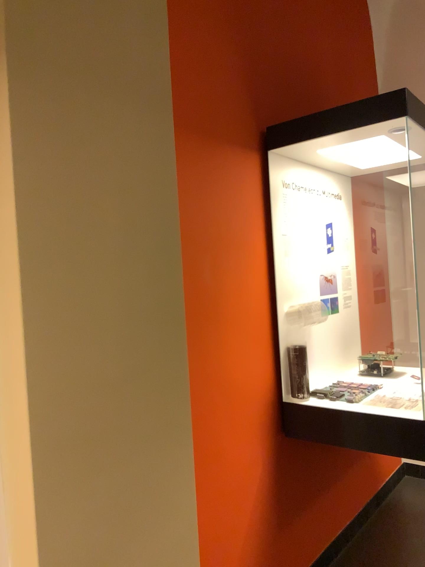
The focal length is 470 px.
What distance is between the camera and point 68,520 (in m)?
1.10

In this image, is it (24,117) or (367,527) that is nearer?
(24,117)

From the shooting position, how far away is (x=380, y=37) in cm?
323

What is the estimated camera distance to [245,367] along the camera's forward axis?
1888mm

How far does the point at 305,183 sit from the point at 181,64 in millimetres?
920

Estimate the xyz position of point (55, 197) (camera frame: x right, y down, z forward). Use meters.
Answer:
(-0.36, -0.19, 1.10)

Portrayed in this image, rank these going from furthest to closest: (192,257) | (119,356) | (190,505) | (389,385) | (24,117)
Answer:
(389,385)
(192,257)
(190,505)
(119,356)
(24,117)

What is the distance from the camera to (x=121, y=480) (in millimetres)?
1225

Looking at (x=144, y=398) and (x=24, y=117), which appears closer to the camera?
(x=24, y=117)

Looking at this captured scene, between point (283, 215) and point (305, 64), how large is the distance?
89 cm

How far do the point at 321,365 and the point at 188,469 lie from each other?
3.71 feet

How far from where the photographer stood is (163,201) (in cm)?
139

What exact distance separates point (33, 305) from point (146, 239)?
0.38 m

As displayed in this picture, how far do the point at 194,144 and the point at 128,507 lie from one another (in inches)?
47.1

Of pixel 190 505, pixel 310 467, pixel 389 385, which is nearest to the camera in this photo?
pixel 190 505

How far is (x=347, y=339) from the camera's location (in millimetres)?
2637

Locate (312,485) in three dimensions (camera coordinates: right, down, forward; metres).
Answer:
(0.48, 1.00, 2.28)

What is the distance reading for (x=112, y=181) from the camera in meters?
1.25

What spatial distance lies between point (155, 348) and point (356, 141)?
1.27m

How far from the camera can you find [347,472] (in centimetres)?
264

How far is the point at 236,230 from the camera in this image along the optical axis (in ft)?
6.22

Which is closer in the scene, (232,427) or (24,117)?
(24,117)

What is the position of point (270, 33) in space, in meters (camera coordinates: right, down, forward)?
(0.27, -1.11, 2.17)
